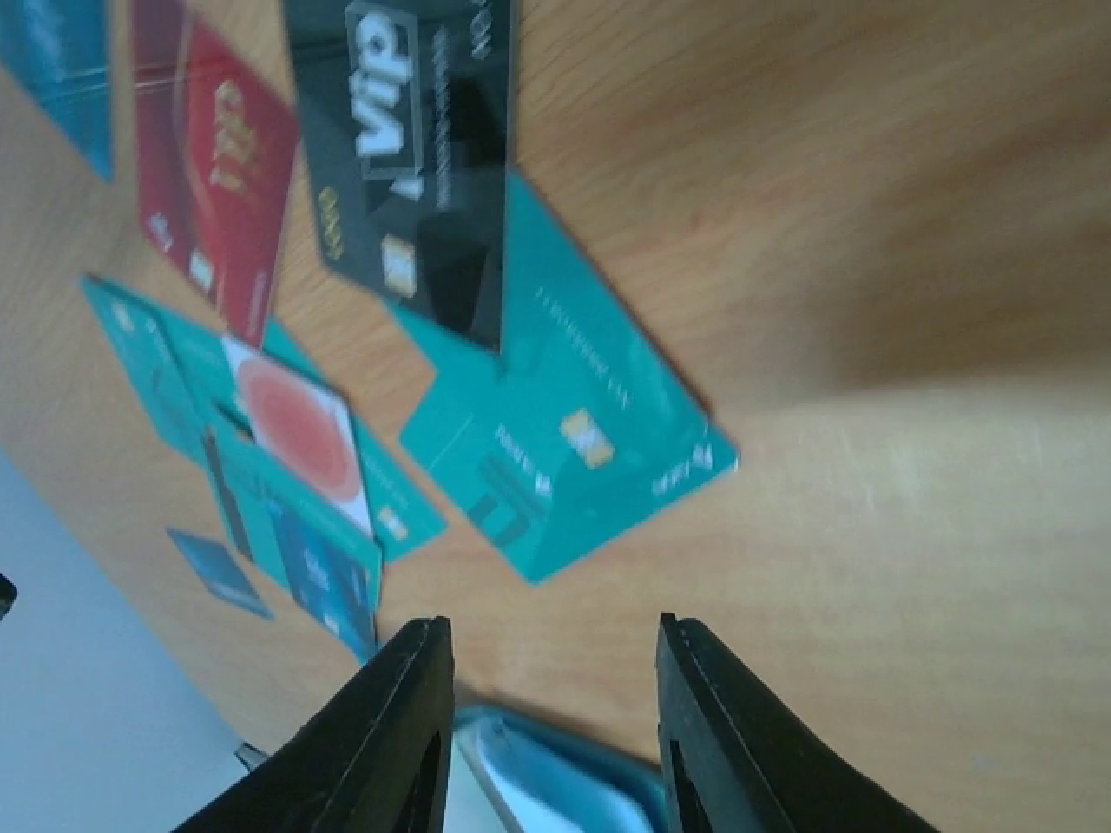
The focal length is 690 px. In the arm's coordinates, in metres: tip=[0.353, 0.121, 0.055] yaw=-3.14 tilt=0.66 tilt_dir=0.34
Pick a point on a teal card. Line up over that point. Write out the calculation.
Teal card: at (561, 438)
Where the gripper would land: (705, 472)
Gap right in the image ≈ -0.031 m
Gap up in the image ≈ -0.007 m (as if seen from straight overhead; perspective puts the point's pixel above the landing spot)
Image right, in the arm's axes = (cos(yaw), sin(yaw)) = (cos(-3.14), sin(-3.14)) = (-1.000, -0.002)
Image up, in the arm's axes = (-sin(yaw), cos(yaw)) = (0.002, -1.000)
Move = gap right × image right + gap up × image up = -0.031 × (-1.000, -0.002) + (-0.007) × (0.002, -1.000) = (0.031, 0.007) m
Target = tip + move = (0.353, 0.121) + (0.031, 0.007) = (0.384, 0.128) m
Length of the move = √(0.031² + 0.007²) = 0.032 m
Lined up already (within 0.02 m)? 0.032 ≥ 0.02, so no
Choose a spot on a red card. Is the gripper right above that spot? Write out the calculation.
Red card: at (217, 134)
Where the gripper would land: (705, 472)
Gap right in the image ≈ -0.128 m
Gap up in the image ≈ 0.040 m
Image right, in the arm's axes = (cos(yaw), sin(yaw)) = (cos(-3.14), sin(-3.14)) = (-1.000, -0.002)
Image up, in the arm's axes = (-sin(yaw), cos(yaw)) = (0.002, -1.000)
Move = gap right × image right + gap up × image up = -0.128 × (-1.000, -0.002) + 0.040 × (0.002, -1.000) = (0.128, -0.040) m
Target = tip + move = (0.353, 0.121) + (0.128, -0.040) = (0.481, 0.081) m
Length of the move = √(0.128² + (-0.040)²) = 0.134 m
Lined up (within 0.02 m)? 0.134 ≥ 0.02, so no
